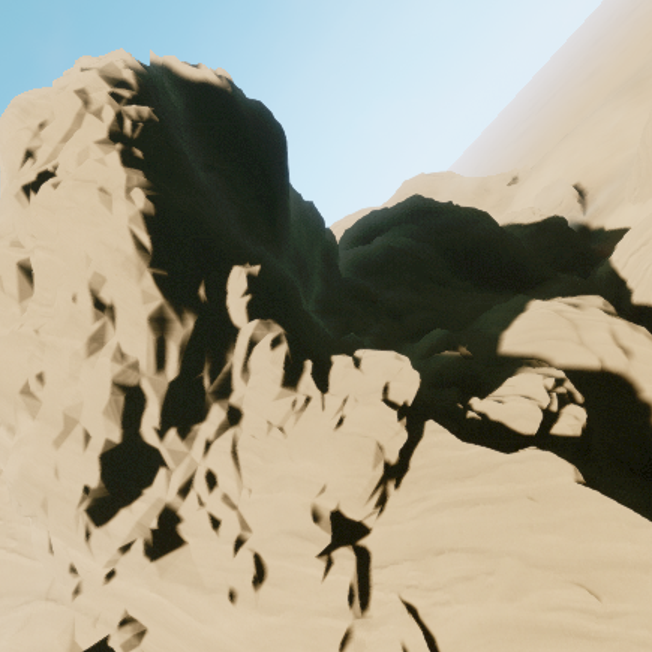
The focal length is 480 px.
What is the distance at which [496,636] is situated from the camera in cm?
1256

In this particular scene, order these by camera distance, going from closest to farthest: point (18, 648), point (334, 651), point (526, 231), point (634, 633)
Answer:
1. point (634, 633)
2. point (334, 651)
3. point (18, 648)
4. point (526, 231)

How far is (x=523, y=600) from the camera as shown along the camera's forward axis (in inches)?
491

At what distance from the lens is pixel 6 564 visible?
2138 centimetres

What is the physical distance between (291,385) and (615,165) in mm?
76681

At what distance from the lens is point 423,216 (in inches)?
1931

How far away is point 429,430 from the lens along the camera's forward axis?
1696 centimetres

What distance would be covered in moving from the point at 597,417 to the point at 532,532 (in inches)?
406

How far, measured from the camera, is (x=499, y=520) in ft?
45.2

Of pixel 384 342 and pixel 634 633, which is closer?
pixel 634 633

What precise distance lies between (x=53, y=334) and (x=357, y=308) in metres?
17.9

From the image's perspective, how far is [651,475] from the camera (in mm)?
19602

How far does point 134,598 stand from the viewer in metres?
17.4

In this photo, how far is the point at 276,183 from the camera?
23.9 m

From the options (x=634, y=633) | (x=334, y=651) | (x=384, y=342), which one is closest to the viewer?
(x=634, y=633)

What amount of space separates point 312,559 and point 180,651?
5.67 m

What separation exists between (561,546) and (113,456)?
47.5 ft

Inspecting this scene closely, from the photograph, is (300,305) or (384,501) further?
(300,305)

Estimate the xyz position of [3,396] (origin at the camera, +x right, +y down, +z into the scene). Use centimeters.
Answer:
(-1084, 230, 1819)

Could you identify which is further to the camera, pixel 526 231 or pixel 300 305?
pixel 526 231

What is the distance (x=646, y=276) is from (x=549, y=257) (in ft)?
83.5

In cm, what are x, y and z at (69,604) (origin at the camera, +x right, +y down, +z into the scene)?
(-853, 939, 1833)

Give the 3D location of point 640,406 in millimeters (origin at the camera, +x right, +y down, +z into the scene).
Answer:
(14760, 3761, 21033)
